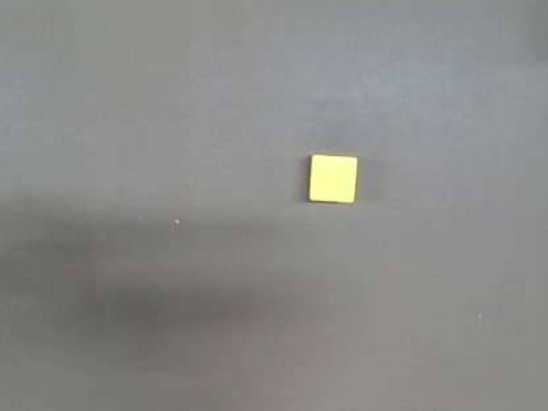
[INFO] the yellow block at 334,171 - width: 4.9 centimeters.
